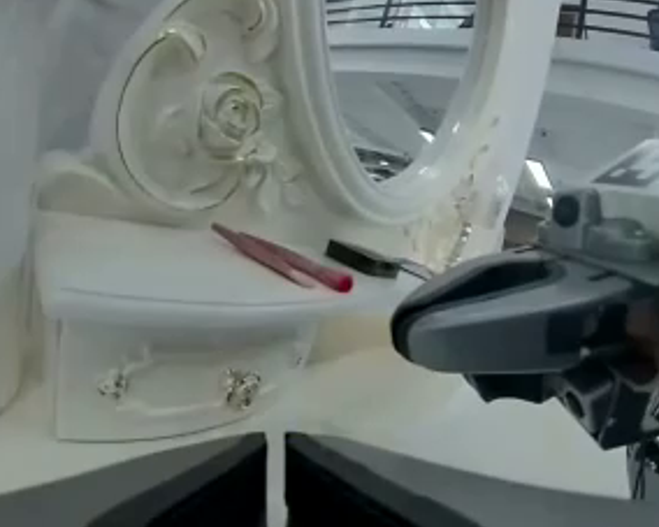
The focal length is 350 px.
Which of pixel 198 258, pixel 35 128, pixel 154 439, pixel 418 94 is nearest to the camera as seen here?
pixel 35 128

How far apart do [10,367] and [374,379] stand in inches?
12.34

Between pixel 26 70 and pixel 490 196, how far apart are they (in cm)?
65.2

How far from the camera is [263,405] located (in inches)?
8.72

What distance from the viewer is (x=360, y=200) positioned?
1.343 ft

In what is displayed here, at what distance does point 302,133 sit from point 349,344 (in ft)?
0.788

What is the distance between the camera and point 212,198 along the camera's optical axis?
0.271 meters

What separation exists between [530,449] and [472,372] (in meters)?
0.275

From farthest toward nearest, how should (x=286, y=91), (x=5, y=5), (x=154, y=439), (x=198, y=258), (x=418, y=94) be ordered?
(x=418, y=94) → (x=286, y=91) → (x=198, y=258) → (x=154, y=439) → (x=5, y=5)

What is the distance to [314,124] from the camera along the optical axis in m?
0.314

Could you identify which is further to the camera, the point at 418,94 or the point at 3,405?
the point at 418,94

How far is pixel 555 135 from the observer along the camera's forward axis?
3566mm

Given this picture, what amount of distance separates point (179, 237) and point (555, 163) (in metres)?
5.017

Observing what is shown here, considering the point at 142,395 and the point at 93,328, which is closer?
the point at 93,328

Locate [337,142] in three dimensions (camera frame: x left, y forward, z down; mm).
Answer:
(-10, 345, -122)

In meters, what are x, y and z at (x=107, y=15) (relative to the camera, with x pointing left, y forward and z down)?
(0.170, 0.212, -0.202)

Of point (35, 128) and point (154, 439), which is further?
point (154, 439)

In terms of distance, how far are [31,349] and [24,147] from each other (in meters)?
0.119

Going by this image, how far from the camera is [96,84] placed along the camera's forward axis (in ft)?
0.705

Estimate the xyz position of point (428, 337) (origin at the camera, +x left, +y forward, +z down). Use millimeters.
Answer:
(-41, 144, 31)

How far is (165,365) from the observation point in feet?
0.497

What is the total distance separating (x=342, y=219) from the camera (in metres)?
0.414

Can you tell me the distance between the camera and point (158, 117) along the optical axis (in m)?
0.215
